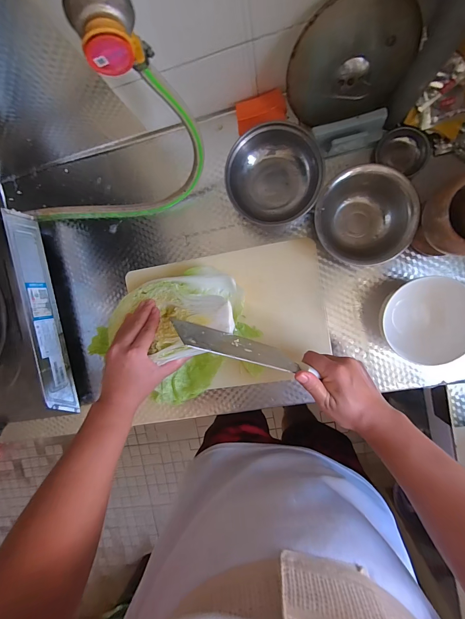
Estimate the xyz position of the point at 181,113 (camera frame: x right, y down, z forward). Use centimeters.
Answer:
(-6.5, -24.9, 37.1)

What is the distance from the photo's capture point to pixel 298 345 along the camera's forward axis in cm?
51.5

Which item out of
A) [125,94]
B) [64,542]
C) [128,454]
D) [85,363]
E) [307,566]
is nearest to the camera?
[307,566]

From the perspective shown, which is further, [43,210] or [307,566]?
[43,210]

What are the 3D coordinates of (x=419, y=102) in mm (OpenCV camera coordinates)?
(270, -298, 423)

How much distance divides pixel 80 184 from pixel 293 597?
2.093ft

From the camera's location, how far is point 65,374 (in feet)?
1.760

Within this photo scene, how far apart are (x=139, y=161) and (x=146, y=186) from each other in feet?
0.141

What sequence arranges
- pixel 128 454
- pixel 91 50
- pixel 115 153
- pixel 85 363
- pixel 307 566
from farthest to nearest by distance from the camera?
pixel 128 454 → pixel 85 363 → pixel 115 153 → pixel 307 566 → pixel 91 50

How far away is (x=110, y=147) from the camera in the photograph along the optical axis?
0.522 meters

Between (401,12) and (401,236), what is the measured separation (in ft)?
0.853

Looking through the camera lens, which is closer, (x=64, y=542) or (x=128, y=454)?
(x=64, y=542)

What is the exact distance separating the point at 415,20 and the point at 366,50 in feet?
0.254

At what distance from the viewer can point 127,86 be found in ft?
1.329

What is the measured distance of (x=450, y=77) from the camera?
40.4 centimetres

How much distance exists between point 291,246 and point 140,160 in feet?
1.016

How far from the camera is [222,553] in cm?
28.5

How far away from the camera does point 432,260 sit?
0.474 metres

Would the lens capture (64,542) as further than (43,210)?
No

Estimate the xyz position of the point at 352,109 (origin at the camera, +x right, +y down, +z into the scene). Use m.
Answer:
(0.192, -0.321, 0.470)

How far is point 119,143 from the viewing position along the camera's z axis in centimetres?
51.6

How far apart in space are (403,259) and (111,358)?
1.566ft

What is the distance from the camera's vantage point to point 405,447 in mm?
332
